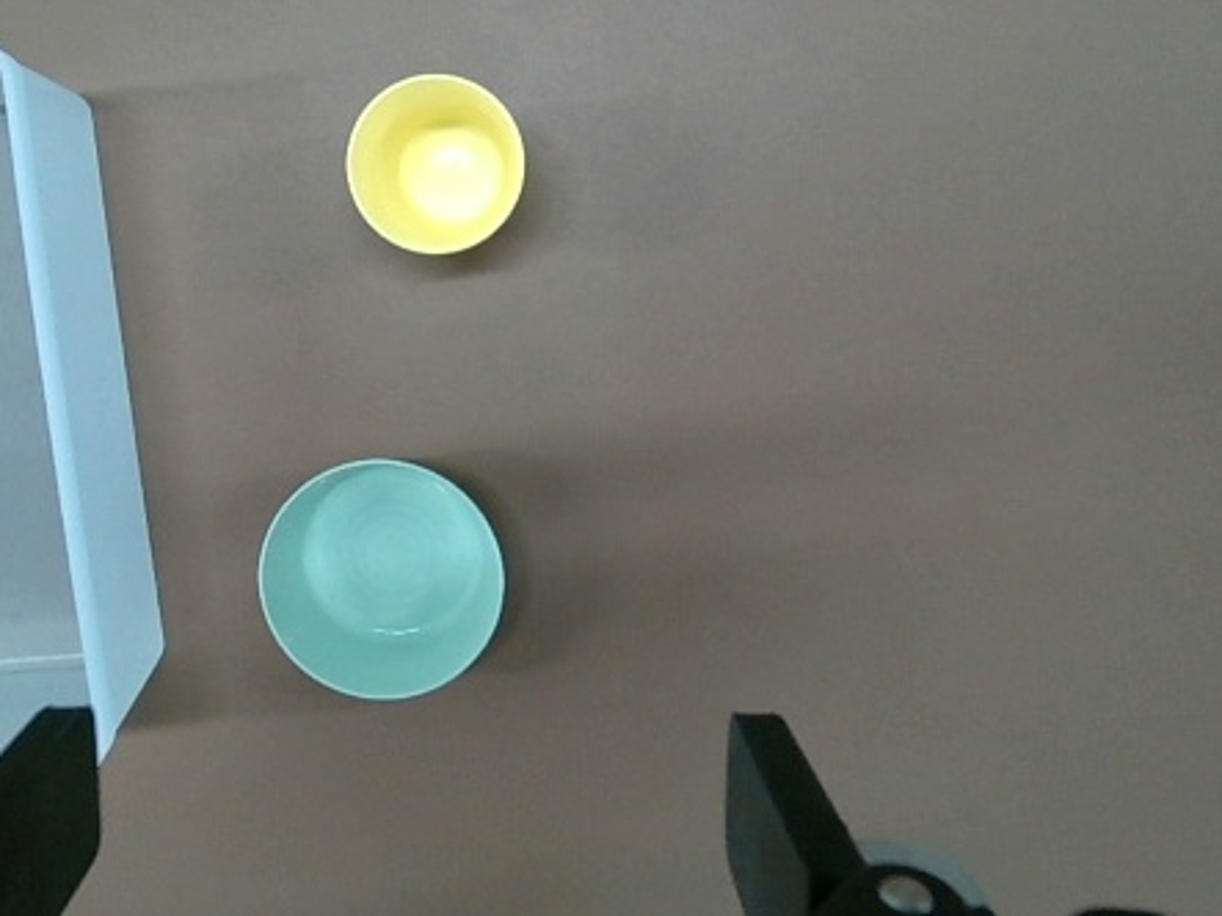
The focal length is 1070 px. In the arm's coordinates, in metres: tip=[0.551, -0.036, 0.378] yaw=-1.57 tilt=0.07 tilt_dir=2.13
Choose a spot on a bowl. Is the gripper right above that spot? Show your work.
Bowl: pixel (382, 561)
Going straight down, the gripper lands at: (508, 355)
Gap right in the picture ~ -0.068 m
Gap up in the picture ~ -0.109 m
Picture right, in the arm's axes = (cos(yaw), sin(yaw)) = (cos(-1.57), sin(-1.57)) = (0.001, -1.000)
Picture up, in the arm's axes = (-sin(yaw), cos(yaw)) = (1.000, 0.001)
Move = gap right * picture right + gap up * picture up = -0.068 * (0.001, -1.000) + (-0.109) * (1.000, 0.001) = (-0.109, 0.068) m
Goal = tip + move = (0.551, -0.036) + (-0.109, 0.068) = (0.442, 0.032) m
Distance to move = sqrt((-0.109)**2 + 0.068**2) = 0.128 m
Lined up (within 0.02 m)? 0.128 >= 0.02, so no
